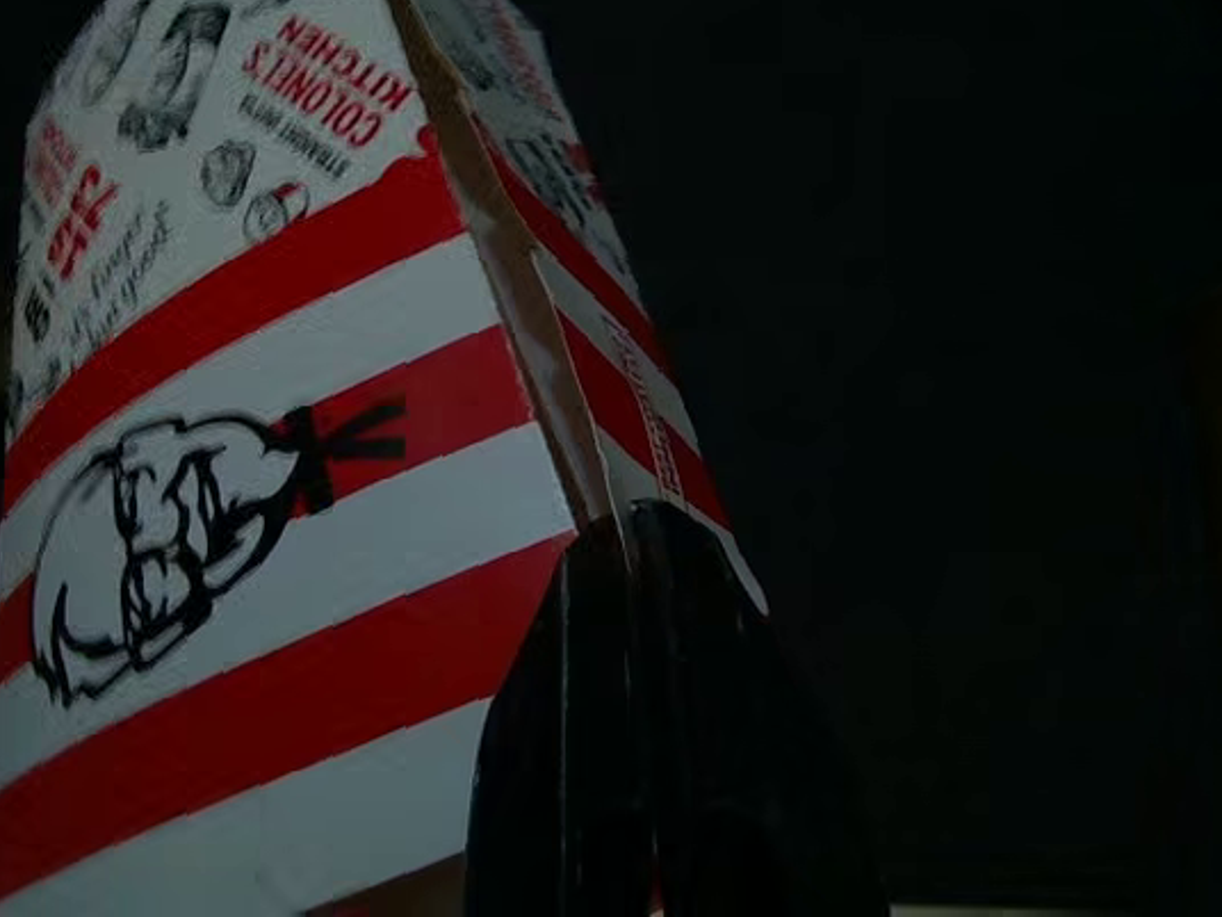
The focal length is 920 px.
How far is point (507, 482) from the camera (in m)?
0.112
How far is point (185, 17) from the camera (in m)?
0.174
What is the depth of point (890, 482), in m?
0.511
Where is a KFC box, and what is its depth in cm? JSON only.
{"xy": [340, 368], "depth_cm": 12.8}
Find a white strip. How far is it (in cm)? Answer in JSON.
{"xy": [377, 813], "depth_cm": 10.6}
